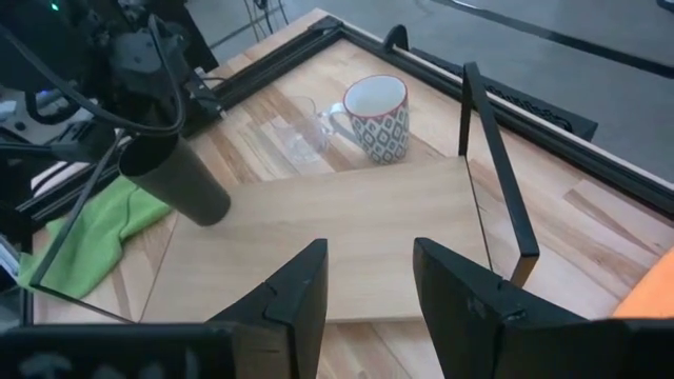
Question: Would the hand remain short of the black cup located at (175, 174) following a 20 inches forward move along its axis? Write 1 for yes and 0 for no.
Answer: 0

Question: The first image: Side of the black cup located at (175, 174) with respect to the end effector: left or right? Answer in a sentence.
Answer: The black cup located at (175, 174) lies to the gripper's left.

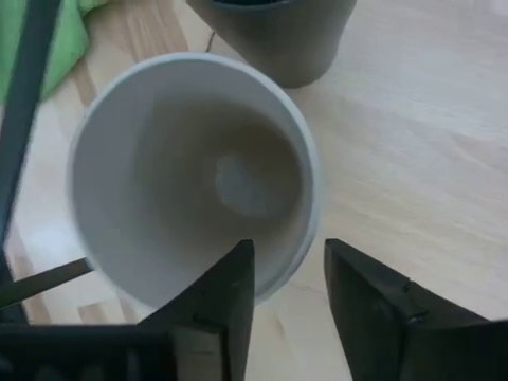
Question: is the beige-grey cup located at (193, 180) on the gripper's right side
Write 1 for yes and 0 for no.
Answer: 0

